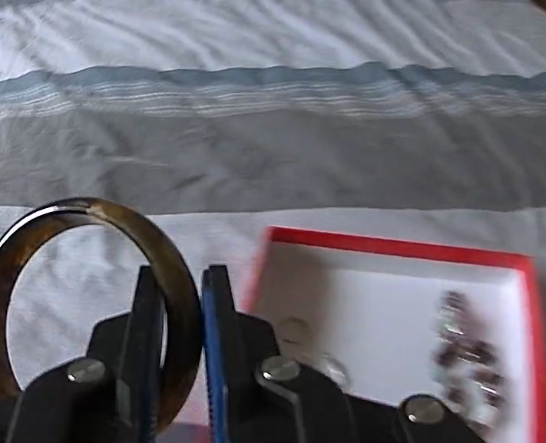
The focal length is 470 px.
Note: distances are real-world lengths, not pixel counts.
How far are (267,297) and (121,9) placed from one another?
62.6cm

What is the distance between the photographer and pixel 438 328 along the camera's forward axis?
0.327m

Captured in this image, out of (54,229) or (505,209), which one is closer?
(54,229)

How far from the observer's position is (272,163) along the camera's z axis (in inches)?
17.60

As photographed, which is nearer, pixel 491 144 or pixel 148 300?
pixel 148 300

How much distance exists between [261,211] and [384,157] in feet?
0.464

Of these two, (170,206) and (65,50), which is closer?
(170,206)

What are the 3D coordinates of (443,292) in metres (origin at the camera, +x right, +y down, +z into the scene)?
(0.132, 0.057, 0.346)

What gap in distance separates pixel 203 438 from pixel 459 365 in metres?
0.179

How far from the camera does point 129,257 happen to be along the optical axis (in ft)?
1.209

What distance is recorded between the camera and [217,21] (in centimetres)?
68.1

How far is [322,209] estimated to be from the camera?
15.94 inches

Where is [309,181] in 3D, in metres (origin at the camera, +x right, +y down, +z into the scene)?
(0.033, -0.036, 0.430)

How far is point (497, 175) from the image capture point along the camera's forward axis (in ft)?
1.433

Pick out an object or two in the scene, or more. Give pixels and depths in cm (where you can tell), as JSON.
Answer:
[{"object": "red-rimmed jewelry tray", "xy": [390, 246], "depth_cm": 34.0}, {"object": "tortoiseshell bangle", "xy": [87, 315]}]

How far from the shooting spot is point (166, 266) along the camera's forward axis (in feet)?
0.376

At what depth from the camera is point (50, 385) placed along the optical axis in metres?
0.071

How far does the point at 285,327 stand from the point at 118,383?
259 mm
